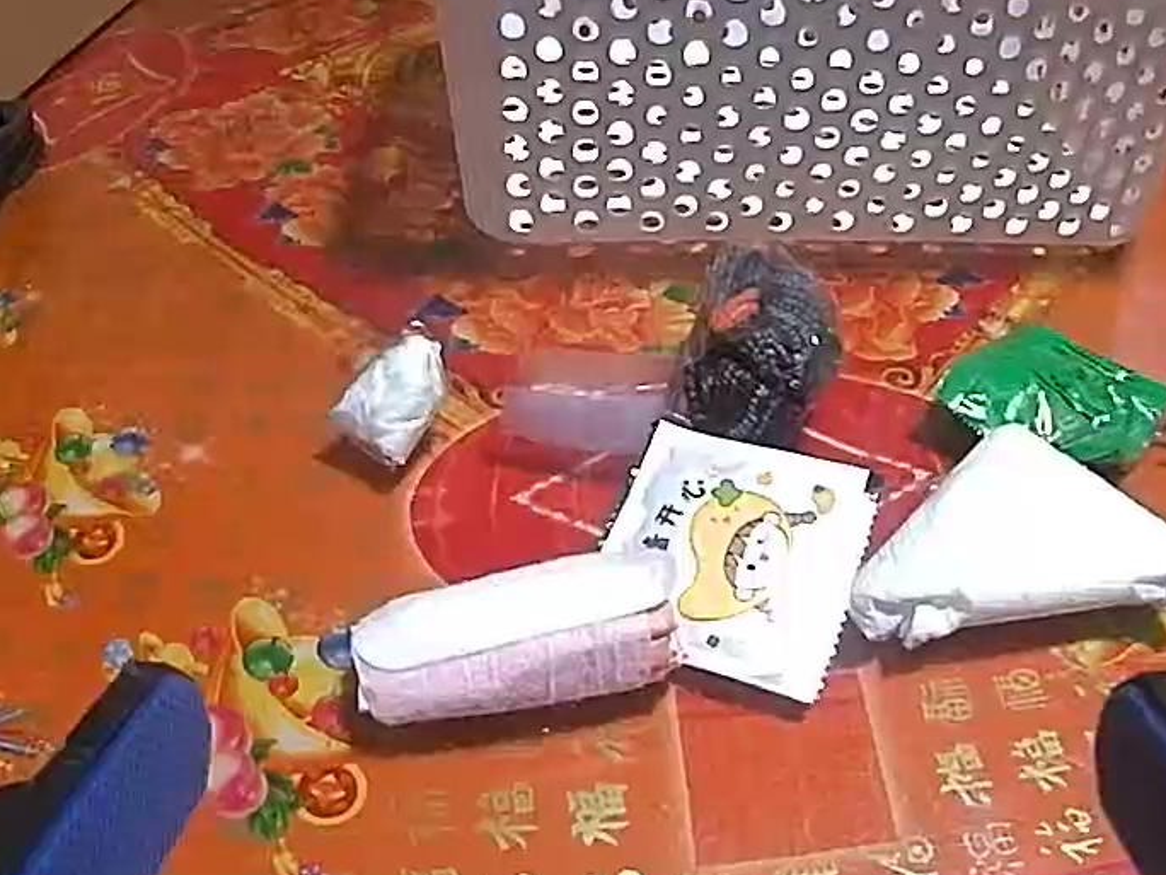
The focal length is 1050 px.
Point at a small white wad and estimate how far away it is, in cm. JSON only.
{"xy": [392, 401], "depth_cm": 29.3}
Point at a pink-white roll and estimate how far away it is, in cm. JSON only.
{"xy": [512, 640], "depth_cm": 22.8}
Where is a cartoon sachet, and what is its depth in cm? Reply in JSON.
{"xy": [750, 563], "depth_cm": 26.1}
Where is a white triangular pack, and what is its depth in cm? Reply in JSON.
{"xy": [1023, 563], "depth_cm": 25.2}
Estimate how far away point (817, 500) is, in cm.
27.1
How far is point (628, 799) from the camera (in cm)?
22.8
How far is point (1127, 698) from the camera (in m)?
0.102
